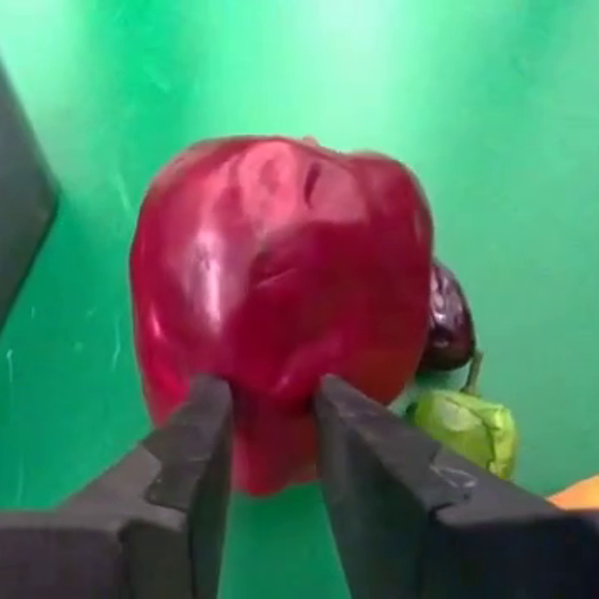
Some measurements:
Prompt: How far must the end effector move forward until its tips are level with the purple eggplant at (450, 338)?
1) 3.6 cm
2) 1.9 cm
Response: 1)

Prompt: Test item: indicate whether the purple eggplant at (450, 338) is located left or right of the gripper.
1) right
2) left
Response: 1)

